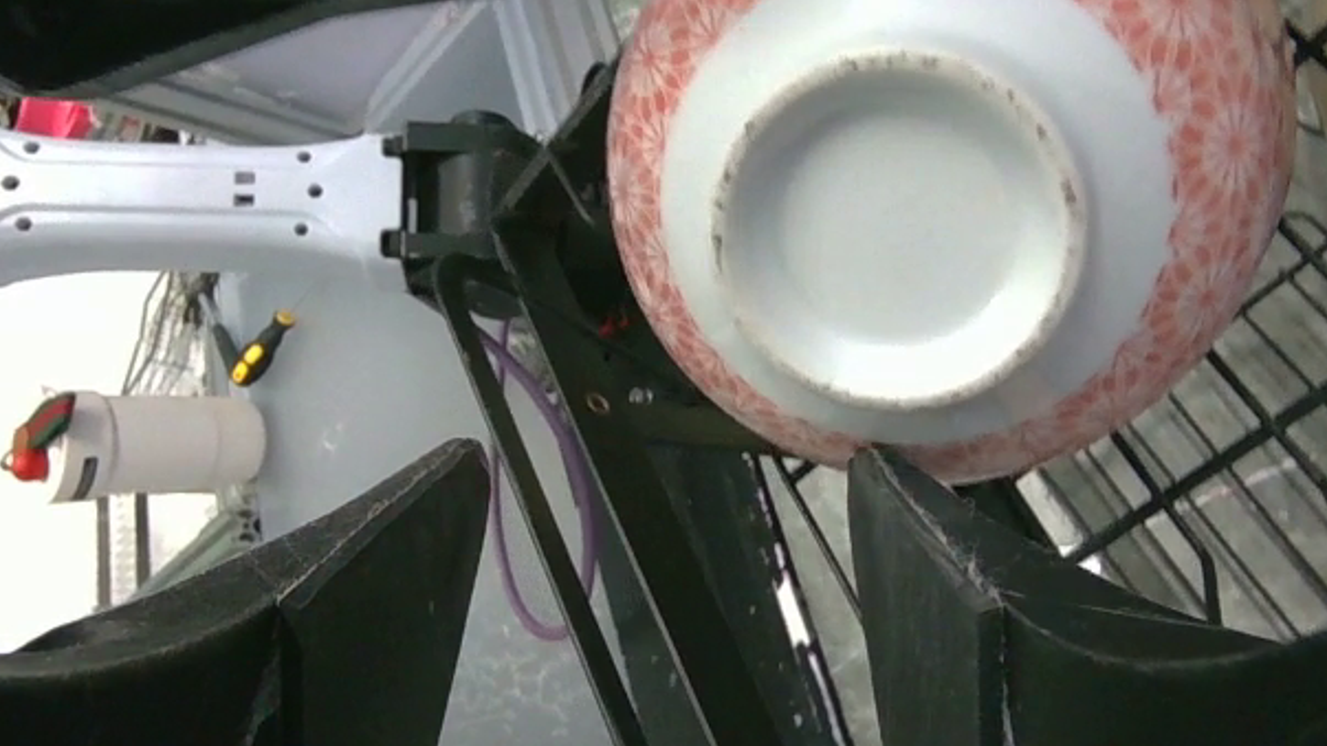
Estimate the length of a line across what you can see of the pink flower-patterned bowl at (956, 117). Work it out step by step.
Physical size ≈ 9.7 cm
Edges: (610, 148), (1292, 148)
Size in pixels = 1292 - 610 = 682 px
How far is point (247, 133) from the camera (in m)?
0.733
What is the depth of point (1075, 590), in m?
0.086
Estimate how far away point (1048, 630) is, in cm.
7.2
